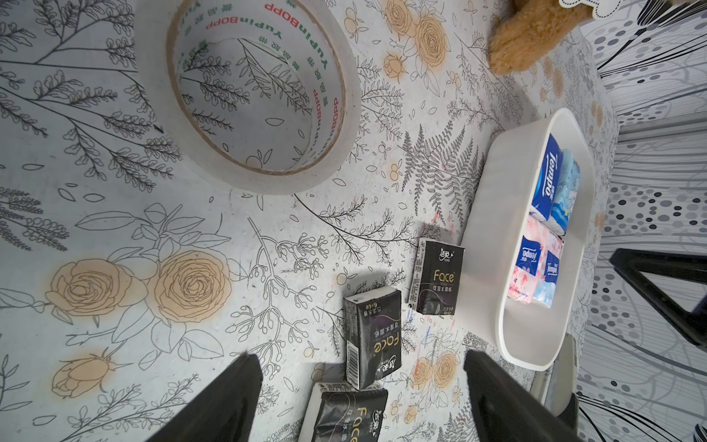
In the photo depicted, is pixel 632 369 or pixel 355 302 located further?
pixel 632 369

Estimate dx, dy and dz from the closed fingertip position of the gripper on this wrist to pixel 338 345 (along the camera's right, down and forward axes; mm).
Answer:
(-15, 42, 104)

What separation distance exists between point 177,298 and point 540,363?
0.333 m

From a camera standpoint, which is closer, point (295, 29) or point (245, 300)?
point (295, 29)

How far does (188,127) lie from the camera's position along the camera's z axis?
100mm

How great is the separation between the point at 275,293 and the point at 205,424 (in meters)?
0.104

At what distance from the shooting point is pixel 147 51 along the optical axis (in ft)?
0.300

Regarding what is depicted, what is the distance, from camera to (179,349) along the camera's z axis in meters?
0.140

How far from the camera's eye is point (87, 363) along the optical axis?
0.393 ft

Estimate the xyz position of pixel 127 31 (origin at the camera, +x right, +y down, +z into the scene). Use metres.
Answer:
(-0.111, -0.086, 0.120)

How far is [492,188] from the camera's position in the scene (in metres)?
0.260

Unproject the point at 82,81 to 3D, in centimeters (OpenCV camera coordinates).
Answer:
(-12.5, -6.0, 11.3)

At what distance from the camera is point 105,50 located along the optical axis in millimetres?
116

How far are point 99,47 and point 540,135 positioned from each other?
319 millimetres

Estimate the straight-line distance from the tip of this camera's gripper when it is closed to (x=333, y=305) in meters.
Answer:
0.101

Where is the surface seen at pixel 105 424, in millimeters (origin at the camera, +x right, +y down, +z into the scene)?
(-127, 95, 125)

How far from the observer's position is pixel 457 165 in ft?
0.873

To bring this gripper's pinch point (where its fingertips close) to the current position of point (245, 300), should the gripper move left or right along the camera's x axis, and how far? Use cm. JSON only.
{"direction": "left", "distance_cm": 7.1}

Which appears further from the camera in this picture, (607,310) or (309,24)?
(607,310)

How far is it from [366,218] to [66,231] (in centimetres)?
16.8

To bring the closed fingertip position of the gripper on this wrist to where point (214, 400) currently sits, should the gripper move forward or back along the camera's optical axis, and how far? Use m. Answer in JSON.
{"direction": "back", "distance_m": 0.026}

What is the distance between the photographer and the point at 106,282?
12.2 centimetres

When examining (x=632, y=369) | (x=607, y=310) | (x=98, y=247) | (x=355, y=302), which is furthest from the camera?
(x=607, y=310)

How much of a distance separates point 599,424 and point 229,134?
0.867 metres

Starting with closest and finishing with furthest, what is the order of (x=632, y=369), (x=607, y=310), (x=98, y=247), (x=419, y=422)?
(x=98, y=247), (x=419, y=422), (x=632, y=369), (x=607, y=310)

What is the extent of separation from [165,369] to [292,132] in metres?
0.149

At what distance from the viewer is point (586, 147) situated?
29.1cm
